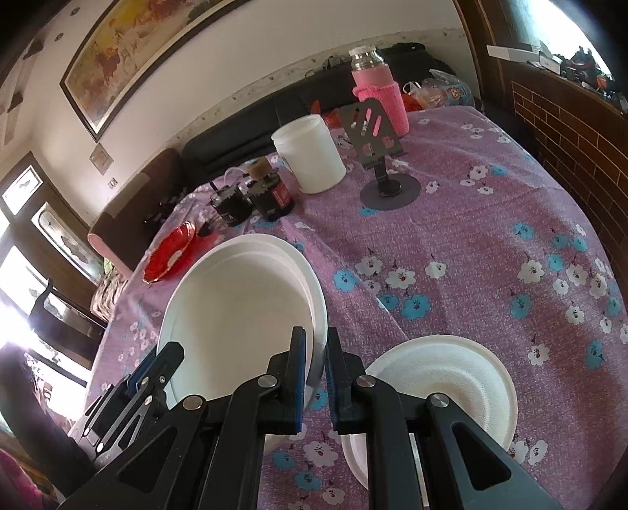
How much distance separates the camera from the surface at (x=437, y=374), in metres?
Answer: 0.146 metres or so.
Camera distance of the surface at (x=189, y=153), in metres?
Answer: Close to 1.455 metres.
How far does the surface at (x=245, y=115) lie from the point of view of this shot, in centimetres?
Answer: Roughly 125.8 centimetres from the viewpoint.
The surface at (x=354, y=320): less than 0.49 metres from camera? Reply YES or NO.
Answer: YES.
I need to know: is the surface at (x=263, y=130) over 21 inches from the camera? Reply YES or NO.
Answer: YES.
